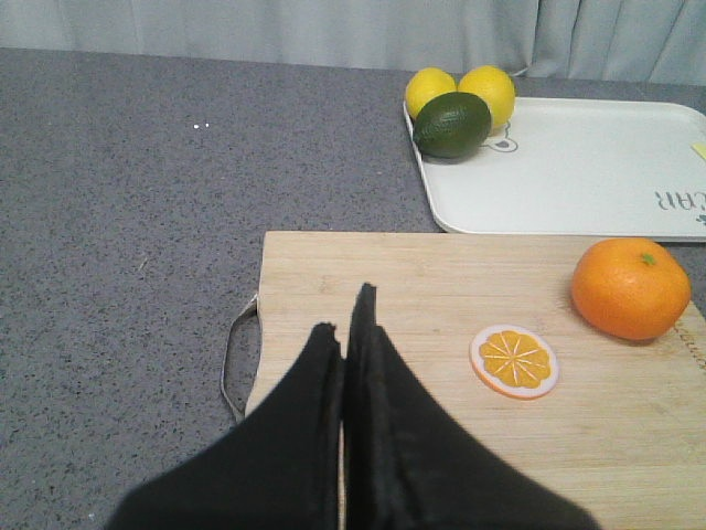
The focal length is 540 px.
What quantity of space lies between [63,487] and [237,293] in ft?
0.537

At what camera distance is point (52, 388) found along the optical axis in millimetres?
338

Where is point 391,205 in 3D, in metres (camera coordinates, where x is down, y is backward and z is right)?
(-0.032, -0.508, 0.035)

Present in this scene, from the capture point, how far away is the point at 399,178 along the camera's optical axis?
0.545 metres

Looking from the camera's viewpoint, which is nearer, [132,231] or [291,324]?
[291,324]

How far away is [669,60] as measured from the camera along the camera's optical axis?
0.770m

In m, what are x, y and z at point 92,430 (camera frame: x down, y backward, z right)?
(0.111, -0.318, -0.153)

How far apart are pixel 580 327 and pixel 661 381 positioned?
0.195 ft

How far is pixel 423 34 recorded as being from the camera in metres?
0.726

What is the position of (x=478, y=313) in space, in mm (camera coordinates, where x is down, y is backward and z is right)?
(53, -395, 91)

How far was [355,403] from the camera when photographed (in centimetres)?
10.2

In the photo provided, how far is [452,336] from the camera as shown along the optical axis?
0.376m

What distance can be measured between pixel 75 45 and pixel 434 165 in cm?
49.2

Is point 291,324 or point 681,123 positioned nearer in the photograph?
point 291,324

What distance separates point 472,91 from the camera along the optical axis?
1.949 ft

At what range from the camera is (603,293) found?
0.367 metres

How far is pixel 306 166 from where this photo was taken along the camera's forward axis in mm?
550

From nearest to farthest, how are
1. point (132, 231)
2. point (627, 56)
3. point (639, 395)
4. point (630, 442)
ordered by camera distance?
1. point (630, 442)
2. point (639, 395)
3. point (132, 231)
4. point (627, 56)

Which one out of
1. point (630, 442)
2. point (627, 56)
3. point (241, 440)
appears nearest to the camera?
point (241, 440)

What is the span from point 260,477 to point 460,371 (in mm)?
308

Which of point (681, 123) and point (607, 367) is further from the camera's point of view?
point (681, 123)

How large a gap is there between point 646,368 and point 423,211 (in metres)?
0.222

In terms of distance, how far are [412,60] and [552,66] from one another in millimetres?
200
